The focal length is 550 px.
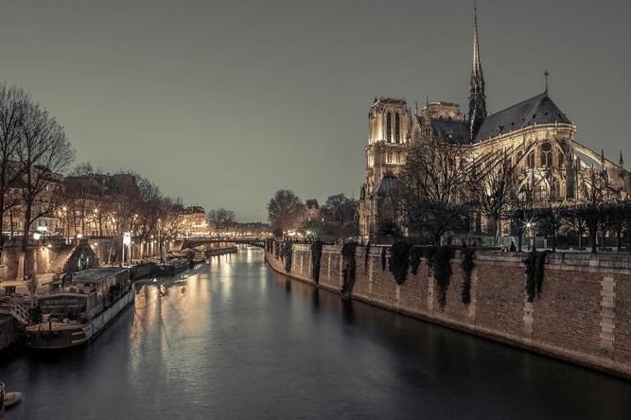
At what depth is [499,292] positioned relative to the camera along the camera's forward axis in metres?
29.1

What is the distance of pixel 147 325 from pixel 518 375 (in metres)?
24.1

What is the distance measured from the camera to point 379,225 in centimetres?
7952

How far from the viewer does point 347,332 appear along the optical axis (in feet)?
112

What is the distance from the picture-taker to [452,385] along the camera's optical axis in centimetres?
2278

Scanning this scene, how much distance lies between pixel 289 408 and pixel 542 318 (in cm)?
1308

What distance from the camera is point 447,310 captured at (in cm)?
3381

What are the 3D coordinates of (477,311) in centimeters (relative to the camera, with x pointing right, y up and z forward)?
(915, -575, 3085)

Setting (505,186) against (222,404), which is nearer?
(222,404)

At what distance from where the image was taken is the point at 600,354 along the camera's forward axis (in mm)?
22554

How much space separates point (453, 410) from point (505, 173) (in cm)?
4081

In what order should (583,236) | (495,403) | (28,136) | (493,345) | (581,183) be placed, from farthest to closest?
(581,183), (583,236), (28,136), (493,345), (495,403)

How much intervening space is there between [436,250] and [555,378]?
45.7 ft

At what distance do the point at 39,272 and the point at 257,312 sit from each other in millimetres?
21570

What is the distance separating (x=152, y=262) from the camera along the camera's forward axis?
80212 millimetres

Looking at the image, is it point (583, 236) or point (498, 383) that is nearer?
point (498, 383)

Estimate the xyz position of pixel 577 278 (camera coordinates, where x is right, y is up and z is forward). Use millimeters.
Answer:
(11552, -3026, 23995)

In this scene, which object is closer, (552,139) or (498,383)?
(498,383)

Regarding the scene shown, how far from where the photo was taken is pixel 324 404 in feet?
69.3

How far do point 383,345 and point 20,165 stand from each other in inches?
1154

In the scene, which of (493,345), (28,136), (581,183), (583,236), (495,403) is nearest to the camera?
(495,403)

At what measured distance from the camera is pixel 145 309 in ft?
145

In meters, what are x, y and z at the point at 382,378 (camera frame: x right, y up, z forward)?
(2.98, -7.49, 24.23)
